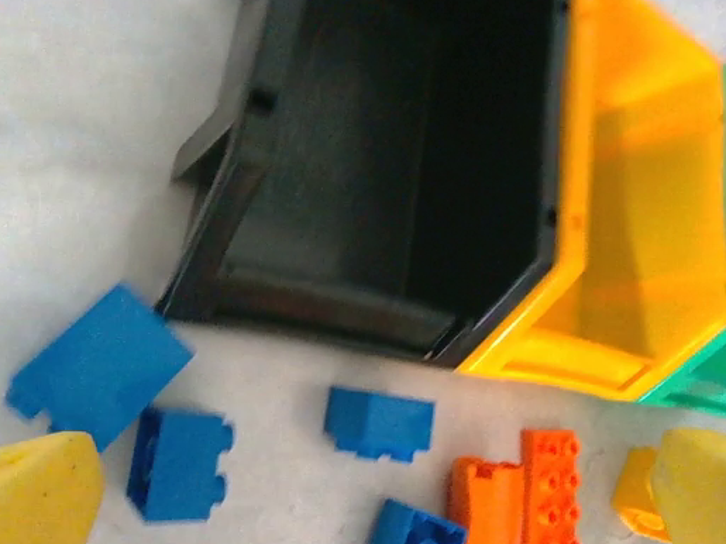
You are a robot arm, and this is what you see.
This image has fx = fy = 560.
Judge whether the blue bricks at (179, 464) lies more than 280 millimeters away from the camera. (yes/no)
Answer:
No.
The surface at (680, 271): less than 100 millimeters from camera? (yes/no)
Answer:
No.
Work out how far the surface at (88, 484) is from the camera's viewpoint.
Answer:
Roughly 92 millimeters.
